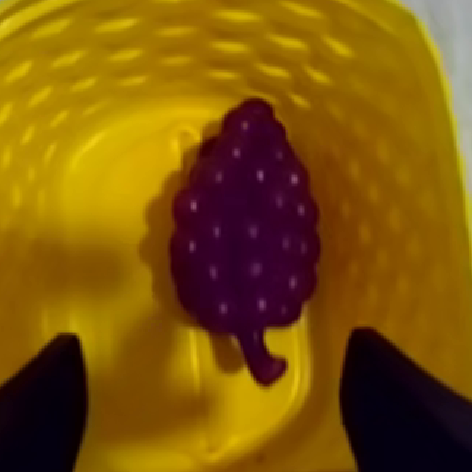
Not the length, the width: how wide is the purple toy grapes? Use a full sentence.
The estimated width of the purple toy grapes is 0.064 m.
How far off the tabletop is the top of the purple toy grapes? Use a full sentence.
Measured up from the tabletop, the highest point of the purple toy grapes is at 0.054 m.
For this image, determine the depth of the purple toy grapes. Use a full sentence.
The range from the camera to the purple toy grapes is 0.237 m.
